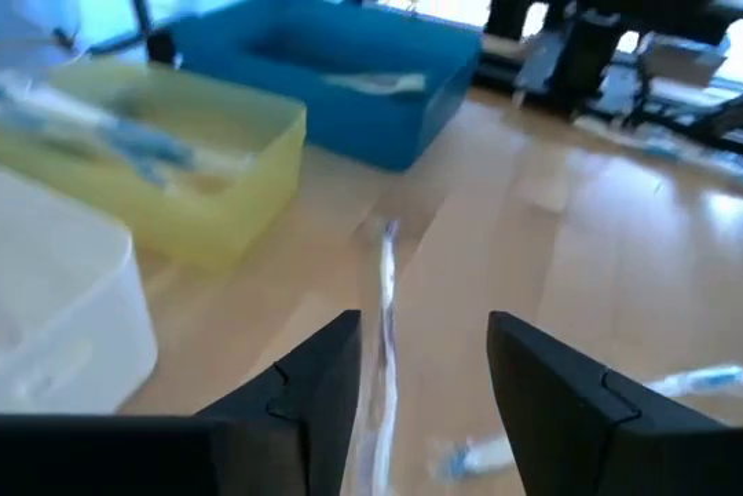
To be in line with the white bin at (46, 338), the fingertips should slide 0.133 m to the left.
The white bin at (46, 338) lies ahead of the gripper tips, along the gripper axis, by 0.044 m.
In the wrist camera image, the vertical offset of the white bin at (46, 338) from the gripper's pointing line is 0.029 m down.
